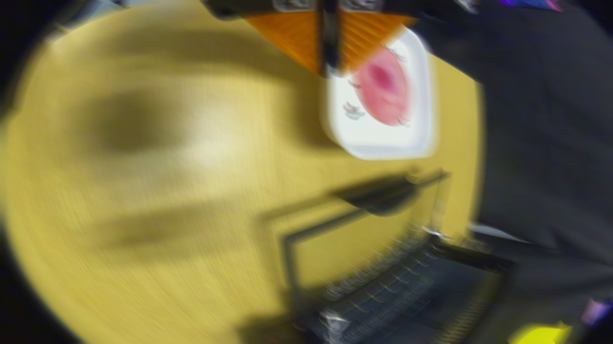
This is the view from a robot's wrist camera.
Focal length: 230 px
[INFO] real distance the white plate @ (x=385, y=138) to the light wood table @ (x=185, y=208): 18.1 cm
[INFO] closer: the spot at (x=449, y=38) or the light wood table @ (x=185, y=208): the light wood table @ (x=185, y=208)
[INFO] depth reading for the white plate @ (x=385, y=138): 19.6 cm
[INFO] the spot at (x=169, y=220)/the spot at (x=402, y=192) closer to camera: the spot at (x=169, y=220)
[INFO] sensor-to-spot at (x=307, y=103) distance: 19.3 cm
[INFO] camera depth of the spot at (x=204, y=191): 15.6 cm
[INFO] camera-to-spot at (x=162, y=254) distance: 13.9 cm
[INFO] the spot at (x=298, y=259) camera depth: 15.1 cm
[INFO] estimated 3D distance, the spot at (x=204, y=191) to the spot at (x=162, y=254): 7.1 cm
